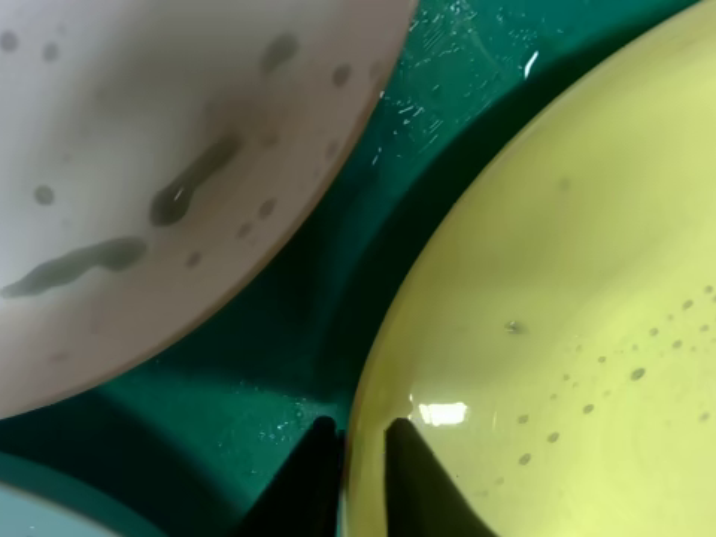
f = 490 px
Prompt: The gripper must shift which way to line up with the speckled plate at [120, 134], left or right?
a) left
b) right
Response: a) left

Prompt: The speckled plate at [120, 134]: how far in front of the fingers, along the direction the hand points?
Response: 0.5 in

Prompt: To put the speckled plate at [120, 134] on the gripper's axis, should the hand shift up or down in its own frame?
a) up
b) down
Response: a) up

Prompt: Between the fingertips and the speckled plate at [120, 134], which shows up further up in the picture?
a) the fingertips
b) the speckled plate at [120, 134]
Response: b) the speckled plate at [120, 134]

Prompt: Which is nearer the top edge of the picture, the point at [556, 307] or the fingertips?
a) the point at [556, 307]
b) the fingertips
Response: a) the point at [556, 307]

